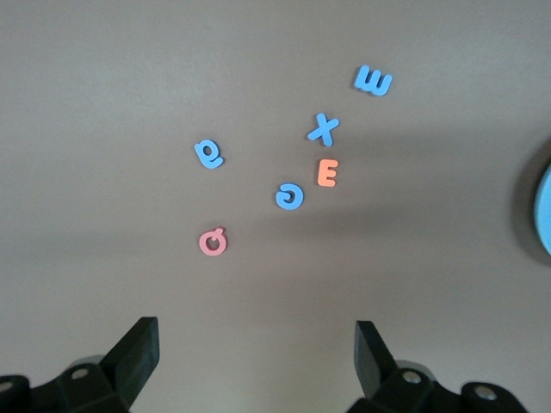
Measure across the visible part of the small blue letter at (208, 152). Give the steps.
True size ~ 3.4 cm
Opposite edges: (202, 140), (216, 167)
Size in the image = sqrt((216 - 202)**2 + (167 - 140)**2) = 30 px
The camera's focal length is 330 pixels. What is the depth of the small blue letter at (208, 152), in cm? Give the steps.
Distance = focal length * true size / size in the image = 330 * 3.4 / 30 = 37.4 cm
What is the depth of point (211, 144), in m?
0.382
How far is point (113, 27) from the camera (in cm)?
35.2
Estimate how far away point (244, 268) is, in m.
0.432
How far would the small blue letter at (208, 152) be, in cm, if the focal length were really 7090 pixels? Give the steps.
Distance = focal length * true size / size in the image = 7090 * 3.4 / 30 = 803.5 cm
